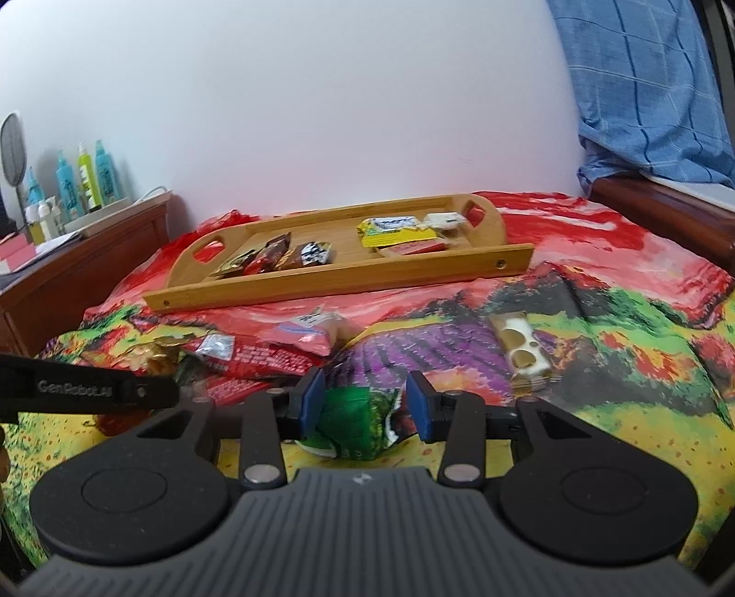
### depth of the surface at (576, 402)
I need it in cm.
Somewhere near 15.3 centimetres.

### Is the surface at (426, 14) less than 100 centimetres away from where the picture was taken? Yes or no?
yes

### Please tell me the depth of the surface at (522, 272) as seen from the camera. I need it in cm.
Maybe 27.4 centimetres.

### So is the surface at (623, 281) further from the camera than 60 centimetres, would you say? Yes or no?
no

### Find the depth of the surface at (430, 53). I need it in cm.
It's roughly 55.7 centimetres from the lens.

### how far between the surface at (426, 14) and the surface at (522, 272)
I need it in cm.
It's about 59.6 centimetres.

